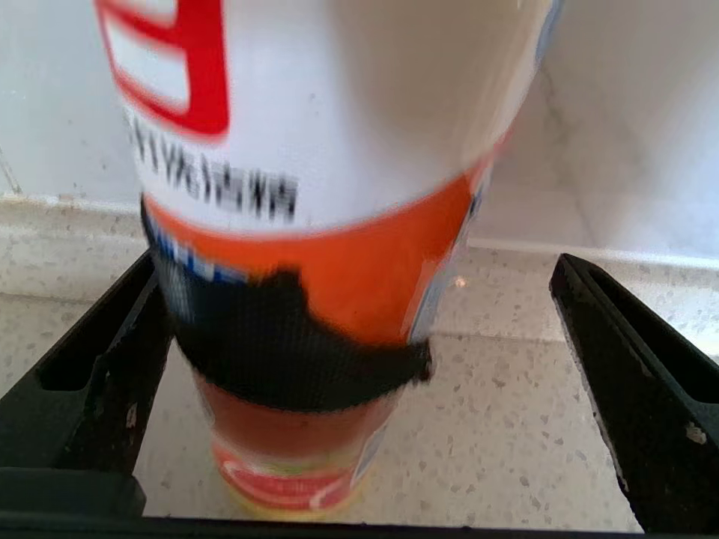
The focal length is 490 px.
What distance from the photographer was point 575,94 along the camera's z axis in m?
0.157

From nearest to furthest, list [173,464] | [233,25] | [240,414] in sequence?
1. [233,25]
2. [240,414]
3. [173,464]

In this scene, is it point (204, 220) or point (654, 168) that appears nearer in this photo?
point (204, 220)

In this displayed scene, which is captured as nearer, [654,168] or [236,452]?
[236,452]

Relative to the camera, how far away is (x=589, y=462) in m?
0.179

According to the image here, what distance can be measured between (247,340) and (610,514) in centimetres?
15.6

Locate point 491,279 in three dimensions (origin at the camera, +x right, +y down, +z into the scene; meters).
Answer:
(0.054, 0.004, 0.202)

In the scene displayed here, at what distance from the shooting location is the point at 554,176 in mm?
179

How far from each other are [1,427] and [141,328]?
2.8 centimetres

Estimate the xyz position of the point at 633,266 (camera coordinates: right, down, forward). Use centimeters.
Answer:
(11.0, -0.1, 20.3)

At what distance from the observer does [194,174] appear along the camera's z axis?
0.194ft

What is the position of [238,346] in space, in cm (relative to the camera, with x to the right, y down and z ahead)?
(-2.0, 1.2, 7.7)

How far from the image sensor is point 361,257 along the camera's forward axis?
67mm

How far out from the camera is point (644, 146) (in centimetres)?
17.1

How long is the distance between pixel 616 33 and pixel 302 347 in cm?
13.2

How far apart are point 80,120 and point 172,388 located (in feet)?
0.331

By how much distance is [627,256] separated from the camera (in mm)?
203

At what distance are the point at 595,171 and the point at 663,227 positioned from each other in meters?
0.043

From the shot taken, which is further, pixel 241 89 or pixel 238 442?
pixel 238 442

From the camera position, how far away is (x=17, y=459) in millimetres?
59

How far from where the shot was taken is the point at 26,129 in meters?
0.160

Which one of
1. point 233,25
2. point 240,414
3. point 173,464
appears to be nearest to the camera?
point 233,25

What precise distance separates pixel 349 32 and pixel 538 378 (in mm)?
182
